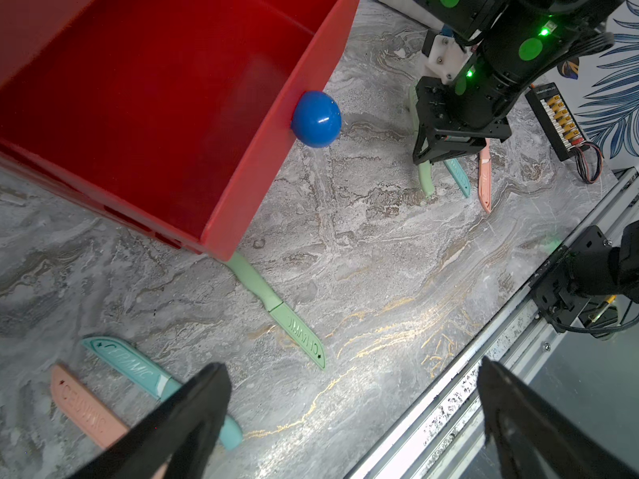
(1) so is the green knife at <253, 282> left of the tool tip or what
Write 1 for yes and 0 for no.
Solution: 1
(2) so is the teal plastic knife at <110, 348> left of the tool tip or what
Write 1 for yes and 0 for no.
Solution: 1
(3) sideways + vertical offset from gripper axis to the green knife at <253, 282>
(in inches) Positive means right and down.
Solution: [-4.4, 3.8]
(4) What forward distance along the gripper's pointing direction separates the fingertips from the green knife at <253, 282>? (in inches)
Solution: 7.0
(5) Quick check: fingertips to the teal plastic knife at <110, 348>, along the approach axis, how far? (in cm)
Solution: 11.3
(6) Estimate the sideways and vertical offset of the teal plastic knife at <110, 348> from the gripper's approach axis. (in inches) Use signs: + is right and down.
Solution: [-9.0, 4.7]
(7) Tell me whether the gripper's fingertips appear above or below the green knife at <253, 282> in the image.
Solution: below
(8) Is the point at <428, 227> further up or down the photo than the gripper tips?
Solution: up
